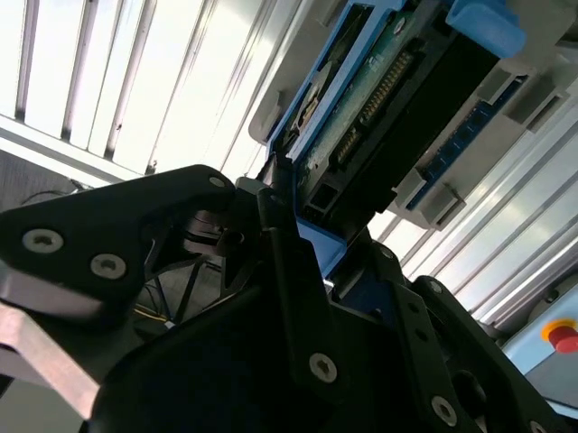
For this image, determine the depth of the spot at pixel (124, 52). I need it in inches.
approx. 11.4 inches
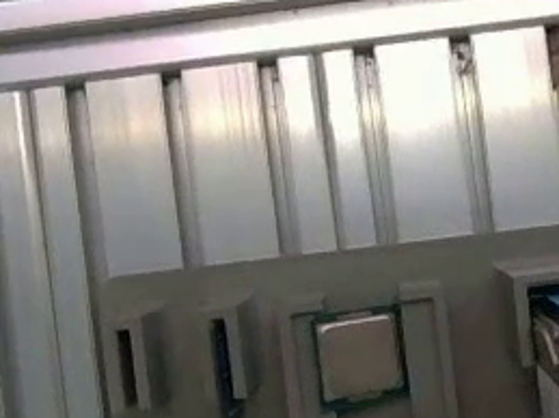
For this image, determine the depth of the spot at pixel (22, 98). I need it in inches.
approx. 14.7 inches
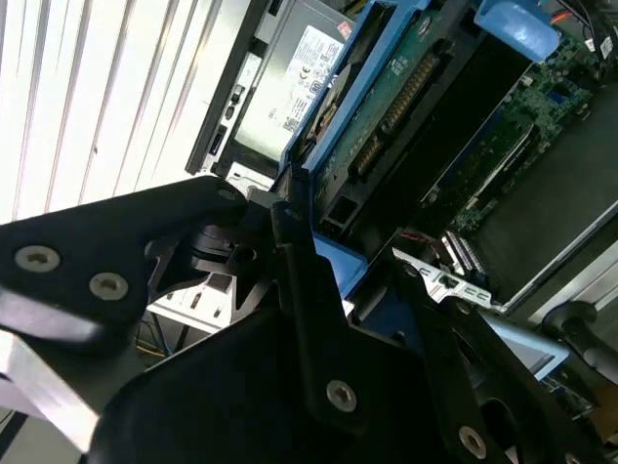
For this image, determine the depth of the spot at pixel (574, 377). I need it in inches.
approx. 75.0 inches
